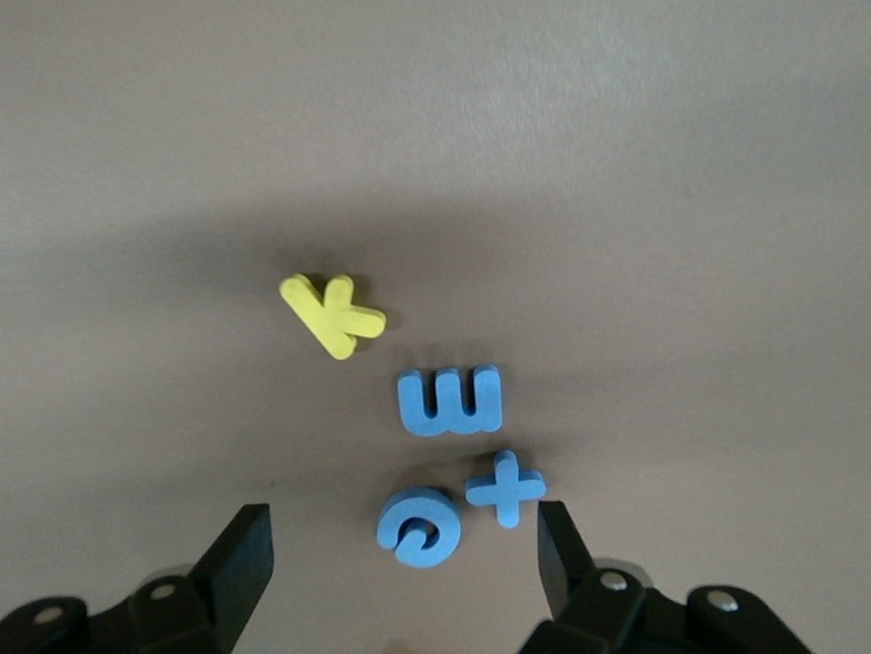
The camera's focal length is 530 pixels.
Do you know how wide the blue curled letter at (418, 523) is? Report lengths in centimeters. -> Maybe 3.2 centimeters.
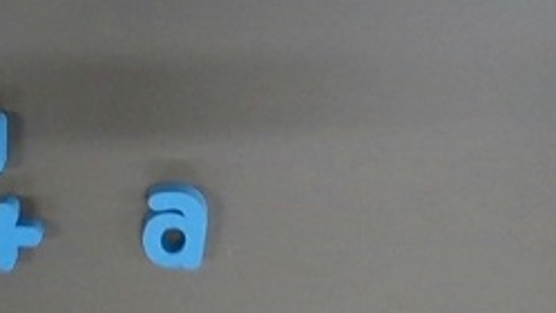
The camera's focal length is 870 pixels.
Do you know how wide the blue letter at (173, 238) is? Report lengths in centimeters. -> Maybe 2.3 centimeters.
